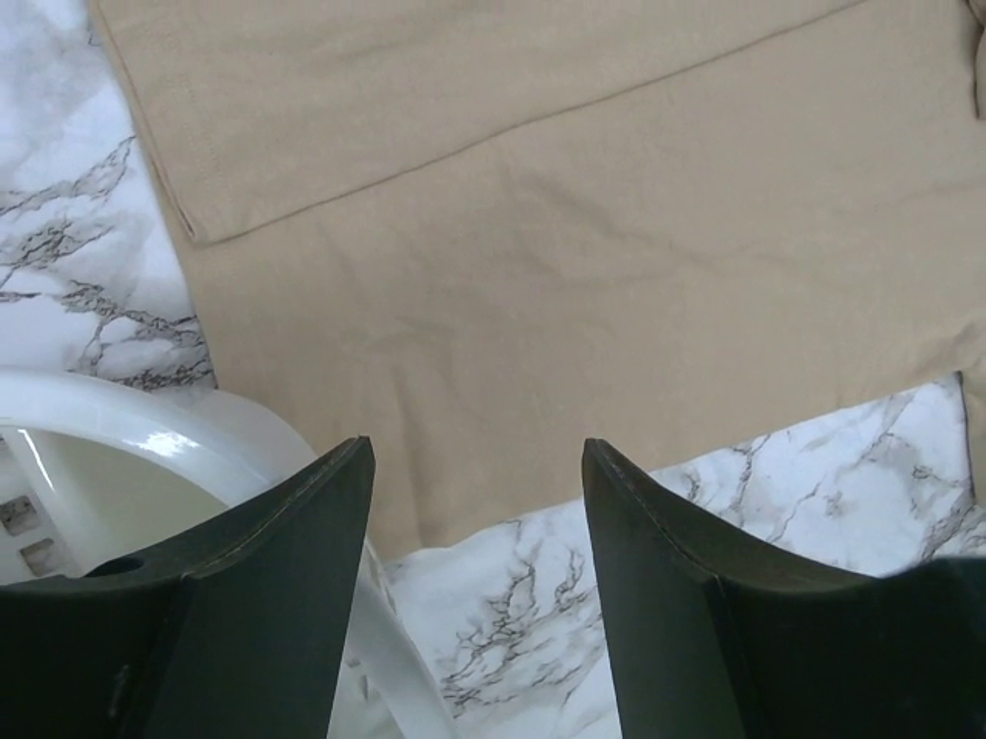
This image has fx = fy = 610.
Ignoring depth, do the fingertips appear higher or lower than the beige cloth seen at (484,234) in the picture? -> lower
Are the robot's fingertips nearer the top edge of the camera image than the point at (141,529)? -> yes
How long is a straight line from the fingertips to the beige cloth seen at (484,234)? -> roughly 172 mm
